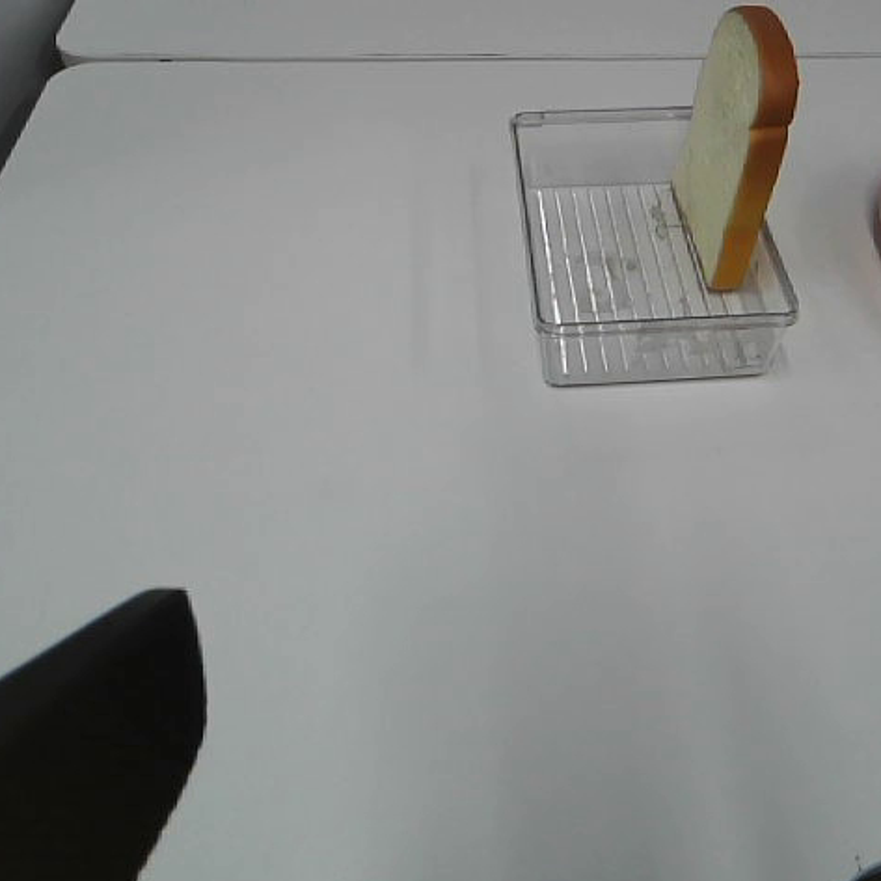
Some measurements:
How far forward along the gripper's pointing direction does the bread slice at (744,107) sit relative to the gripper's fingertips, in mm? Use a full sentence. The approach depth from the fingertips to the bread slice at (744,107) is about 386 millimetres.
You're trying to reach the bread slice at (744,107). Move left or right? Use a full sentence. Compared with the jaws, the bread slice at (744,107) is off to the right.
wrist cam: the bread slice at (744,107) above or below the jaws' center line, how far
Measure in mm. Use a full sentence. The up/down offset of the bread slice at (744,107) from the tool axis, in the gripper's own frame, is 48 millimetres up.
